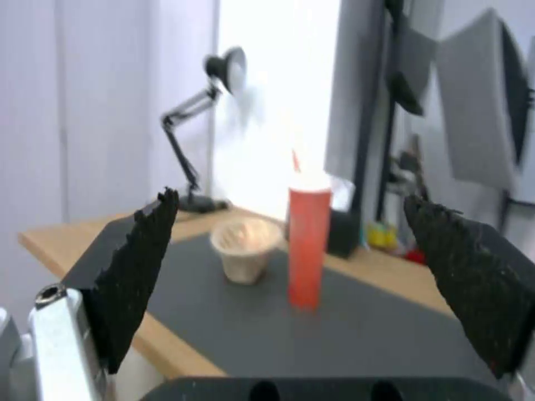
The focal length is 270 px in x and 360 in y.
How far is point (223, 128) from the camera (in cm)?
117.9
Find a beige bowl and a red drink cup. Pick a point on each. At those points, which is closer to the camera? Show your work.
Beige bowl: at (246, 241), depth ≈ 68.1 cm
Red drink cup: at (309, 191), depth ≈ 46.5 cm
Compare the depths: 46.5 < 68.1
Closer to the camera: red drink cup
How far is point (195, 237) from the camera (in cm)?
76.6
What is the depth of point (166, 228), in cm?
10.9
